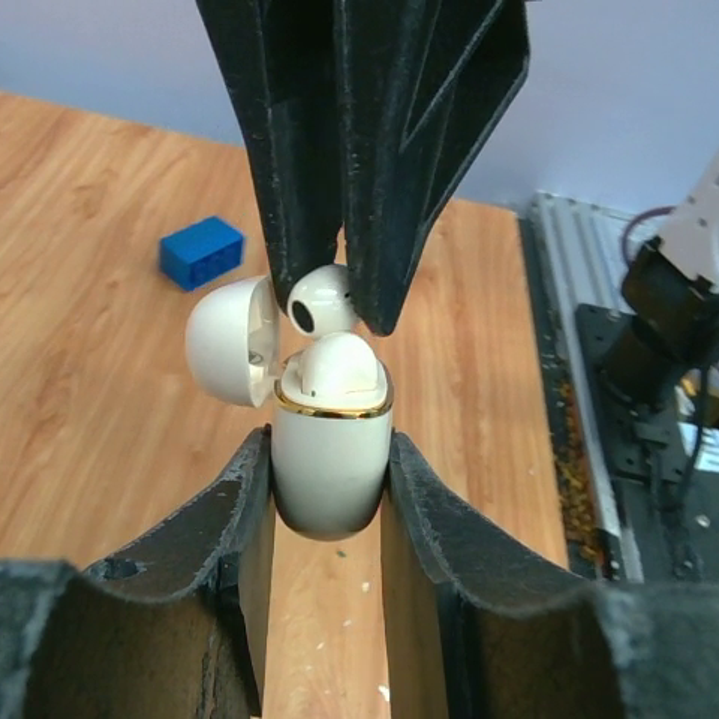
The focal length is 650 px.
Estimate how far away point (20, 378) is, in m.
0.452
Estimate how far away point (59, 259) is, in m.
0.540
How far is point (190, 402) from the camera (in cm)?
46.8
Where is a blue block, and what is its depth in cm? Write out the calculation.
Pixel: (201, 250)
Endpoints: (161, 271), (242, 235)
Span in the image = sqrt((242 - 161)^2 + (271 - 235)^2) = 89 px
True span ≈ 7.4 cm
Depth = focal length * true span / span in the image = 650 * 7.4 / 89 = 54.0 cm
